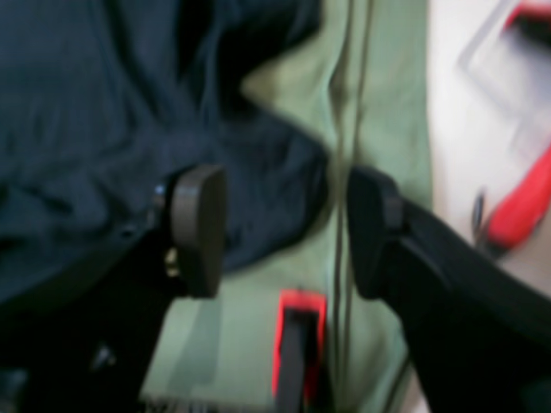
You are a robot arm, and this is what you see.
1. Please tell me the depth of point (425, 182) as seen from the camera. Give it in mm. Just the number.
192
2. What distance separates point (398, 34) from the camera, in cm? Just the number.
20.2
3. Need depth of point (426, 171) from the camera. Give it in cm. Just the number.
19.3
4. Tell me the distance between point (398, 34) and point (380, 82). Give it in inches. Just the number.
1.3
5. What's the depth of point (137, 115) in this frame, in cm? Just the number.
22.5
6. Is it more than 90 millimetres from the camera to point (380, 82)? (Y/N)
Y
